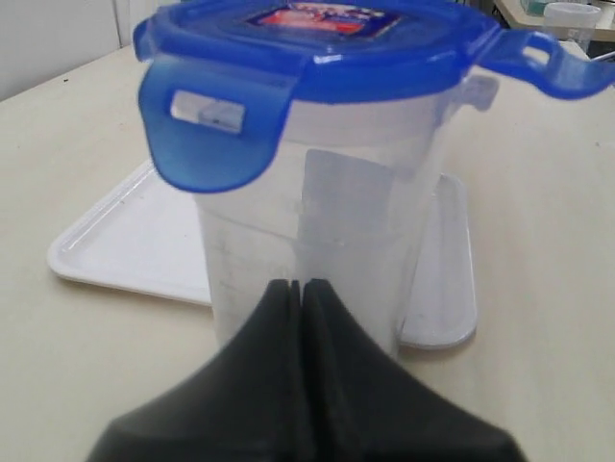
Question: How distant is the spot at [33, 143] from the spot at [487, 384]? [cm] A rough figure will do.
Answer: Roughly 44 cm.

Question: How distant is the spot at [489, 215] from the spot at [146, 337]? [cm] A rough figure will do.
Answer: Roughly 25 cm.

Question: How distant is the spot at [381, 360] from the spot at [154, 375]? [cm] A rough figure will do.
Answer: Roughly 19 cm.

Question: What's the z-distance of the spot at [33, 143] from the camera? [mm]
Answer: Roughly 452 mm.

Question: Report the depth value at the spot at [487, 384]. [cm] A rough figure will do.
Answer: Roughly 23 cm.

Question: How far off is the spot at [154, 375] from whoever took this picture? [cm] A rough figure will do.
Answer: Roughly 24 cm.

